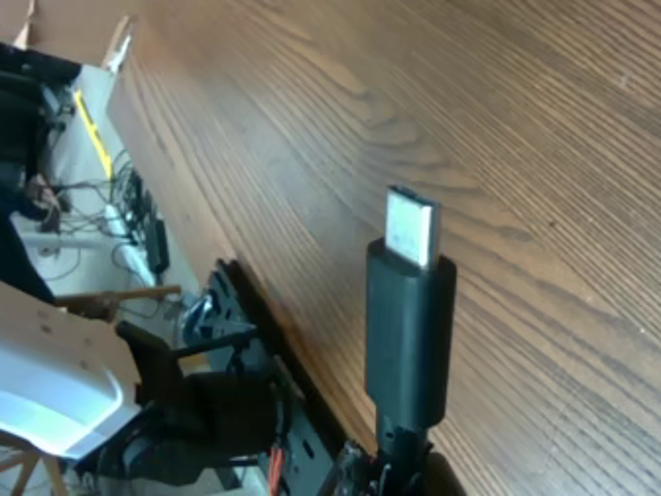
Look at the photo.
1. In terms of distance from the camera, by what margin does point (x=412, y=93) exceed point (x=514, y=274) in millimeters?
77
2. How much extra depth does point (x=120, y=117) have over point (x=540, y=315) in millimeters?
497
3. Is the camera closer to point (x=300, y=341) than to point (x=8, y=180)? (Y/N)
Y
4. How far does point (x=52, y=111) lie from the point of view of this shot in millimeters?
3597
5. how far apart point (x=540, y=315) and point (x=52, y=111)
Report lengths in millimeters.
3695
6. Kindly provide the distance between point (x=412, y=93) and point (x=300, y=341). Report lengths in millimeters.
213
